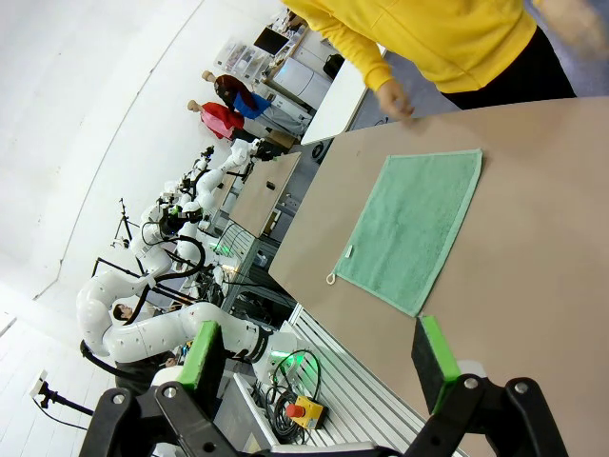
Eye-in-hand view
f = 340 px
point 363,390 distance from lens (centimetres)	78.3
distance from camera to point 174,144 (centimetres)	447.5
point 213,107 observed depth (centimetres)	450.6
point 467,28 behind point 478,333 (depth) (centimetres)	10.6
